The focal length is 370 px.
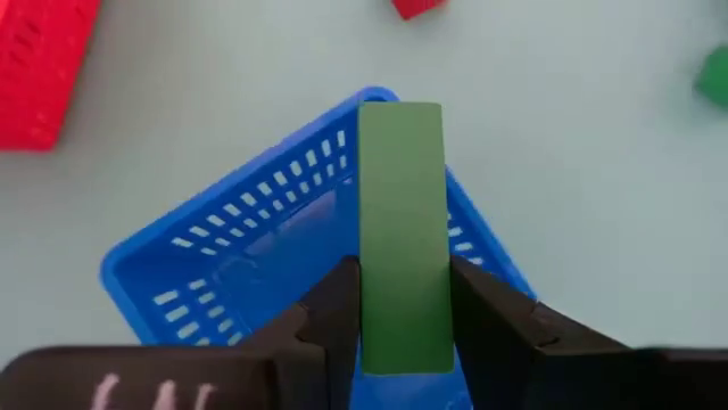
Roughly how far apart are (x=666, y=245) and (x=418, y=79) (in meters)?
0.159

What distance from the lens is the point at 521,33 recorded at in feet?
0.653

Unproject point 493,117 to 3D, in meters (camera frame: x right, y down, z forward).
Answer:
(0.067, -0.046, 0.191)

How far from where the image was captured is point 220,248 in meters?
0.154

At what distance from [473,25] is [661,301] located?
0.176m

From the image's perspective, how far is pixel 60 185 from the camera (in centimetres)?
16.4

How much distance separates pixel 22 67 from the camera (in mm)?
129

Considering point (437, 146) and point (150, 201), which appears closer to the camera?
point (437, 146)

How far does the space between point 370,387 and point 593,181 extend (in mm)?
156

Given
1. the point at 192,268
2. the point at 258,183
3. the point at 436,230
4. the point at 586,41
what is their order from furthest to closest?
1. the point at 586,41
2. the point at 192,268
3. the point at 258,183
4. the point at 436,230

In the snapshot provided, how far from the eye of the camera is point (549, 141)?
193 millimetres

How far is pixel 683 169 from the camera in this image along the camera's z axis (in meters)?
0.201

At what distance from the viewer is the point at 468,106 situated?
7.50 inches

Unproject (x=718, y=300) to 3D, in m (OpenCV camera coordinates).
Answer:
(0.187, 0.050, 0.193)

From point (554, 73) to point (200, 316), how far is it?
0.691ft

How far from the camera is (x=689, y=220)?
0.647 feet

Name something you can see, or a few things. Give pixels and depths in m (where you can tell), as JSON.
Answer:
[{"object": "square blue mesh basket", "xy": [228, 262]}, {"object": "long dark green bar block", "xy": [399, 234], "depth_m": 0.097}]
